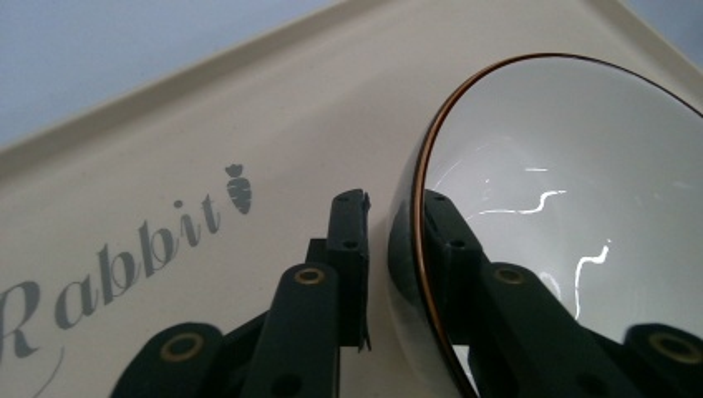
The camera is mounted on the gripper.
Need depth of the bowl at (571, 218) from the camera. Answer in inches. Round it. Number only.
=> 5
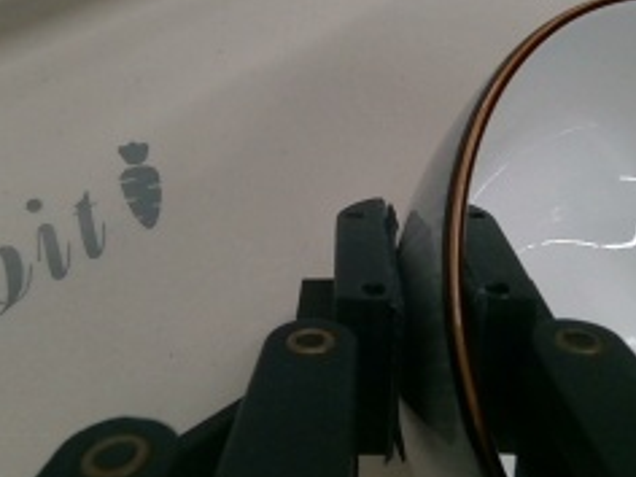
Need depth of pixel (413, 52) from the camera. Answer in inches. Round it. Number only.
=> 6
